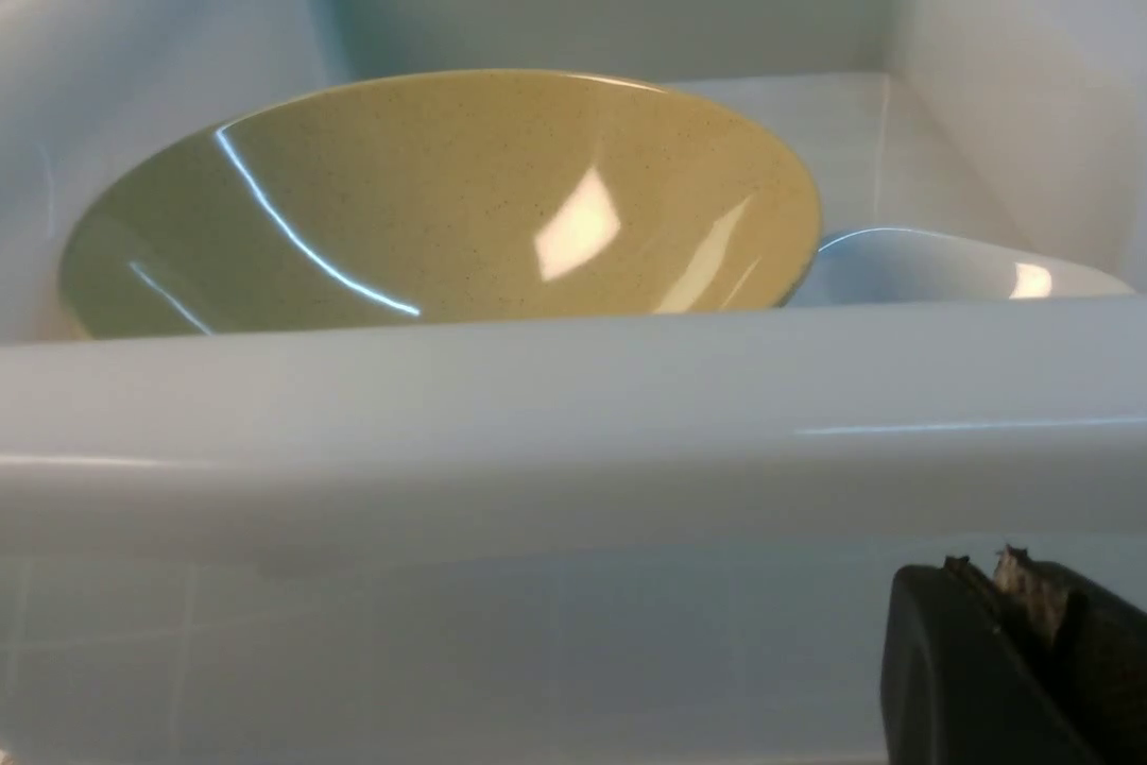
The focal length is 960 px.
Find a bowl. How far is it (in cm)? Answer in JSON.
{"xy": [489, 194], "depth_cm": 38.6}
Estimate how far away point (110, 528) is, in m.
0.133
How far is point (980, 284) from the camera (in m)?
0.374
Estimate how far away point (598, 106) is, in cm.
38.6
